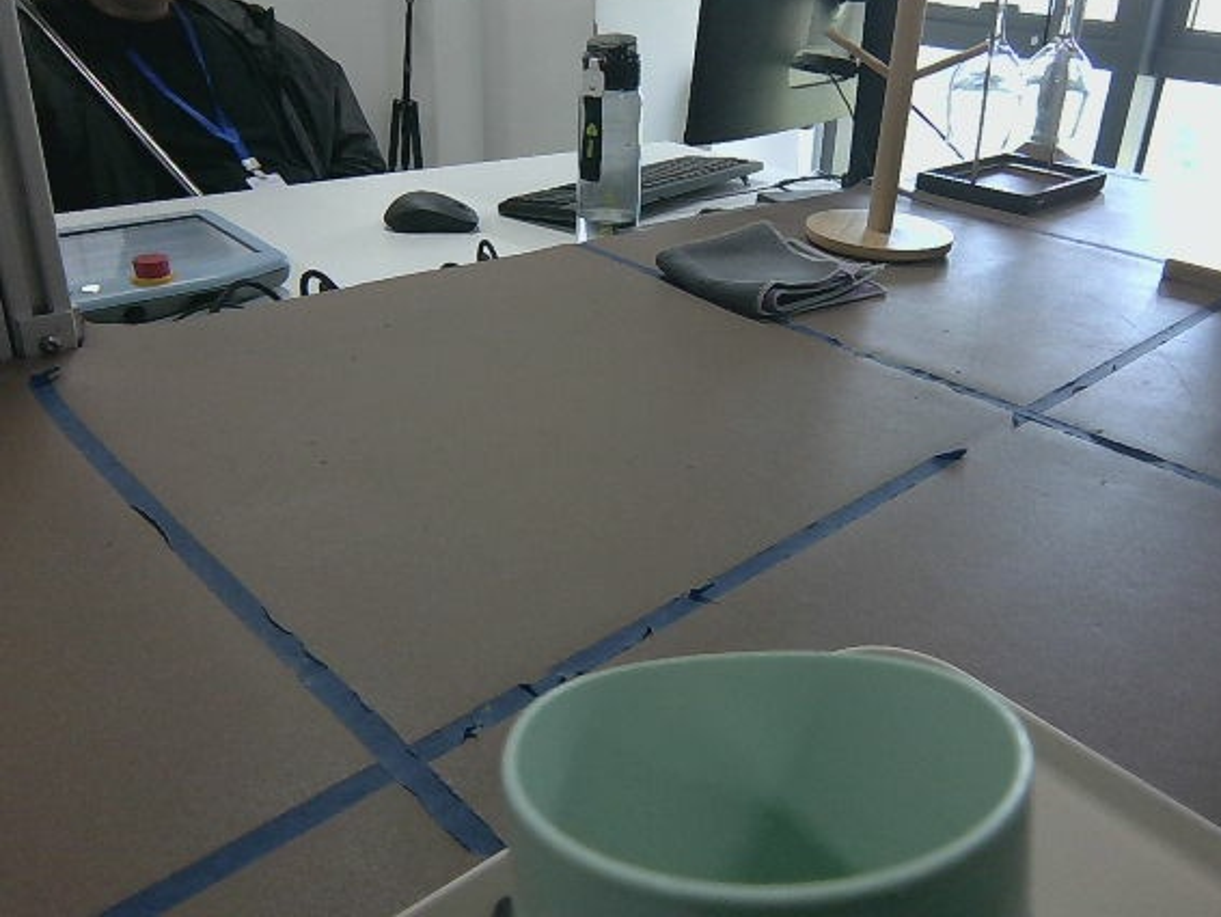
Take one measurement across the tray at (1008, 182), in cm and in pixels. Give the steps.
Actual span ≈ 17.9 cm
Edge pixels: (932, 169), (1091, 195)
Span in the image = √((1091 − 932)² + (195 − 169)²) = 161 px
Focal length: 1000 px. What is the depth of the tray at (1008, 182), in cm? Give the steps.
Distance from the camera = focal length × actual span / span in the image = 1000 × 17.9 / 161 = 111.2 cm
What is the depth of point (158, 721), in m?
0.307
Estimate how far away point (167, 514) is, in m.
0.412
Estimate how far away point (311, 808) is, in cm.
28.1
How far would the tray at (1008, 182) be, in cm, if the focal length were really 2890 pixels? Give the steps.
Distance from the camera = focal length × actual span / span in the image = 2890 × 17.9 / 161 = 321.3 cm
